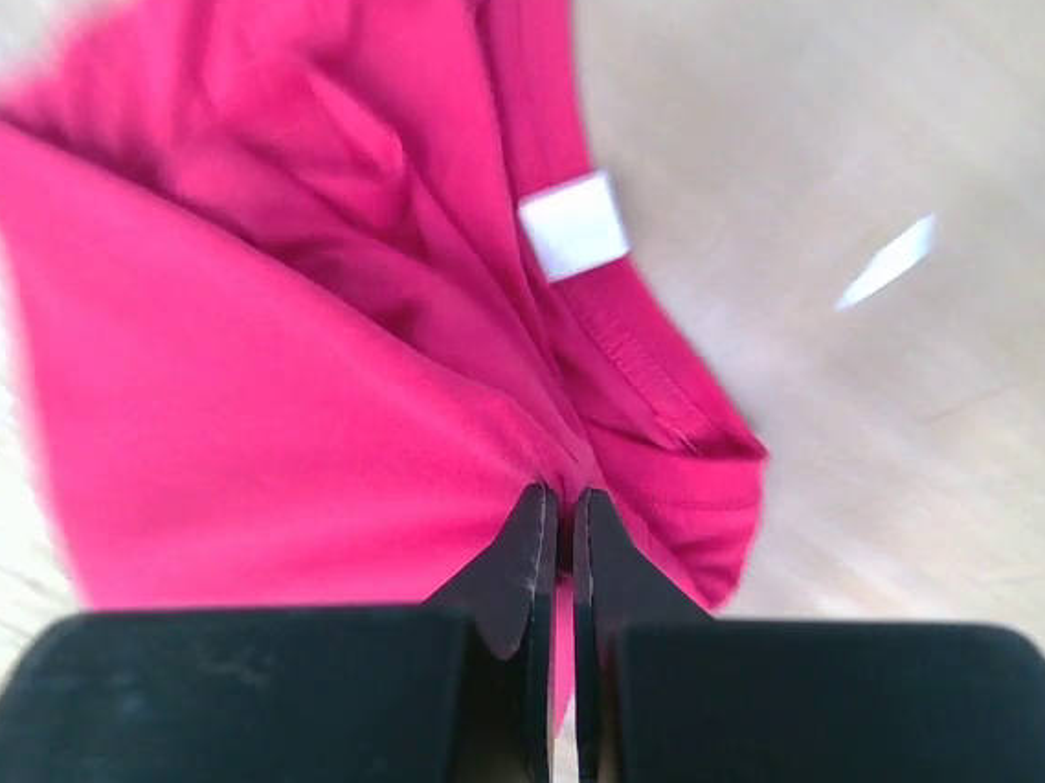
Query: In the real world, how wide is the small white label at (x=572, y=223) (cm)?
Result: 2.9 cm
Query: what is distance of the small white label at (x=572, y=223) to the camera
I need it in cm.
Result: 22.8 cm
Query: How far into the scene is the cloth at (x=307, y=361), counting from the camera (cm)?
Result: 20.9 cm
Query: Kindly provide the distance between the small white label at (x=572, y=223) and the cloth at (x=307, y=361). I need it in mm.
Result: 91 mm
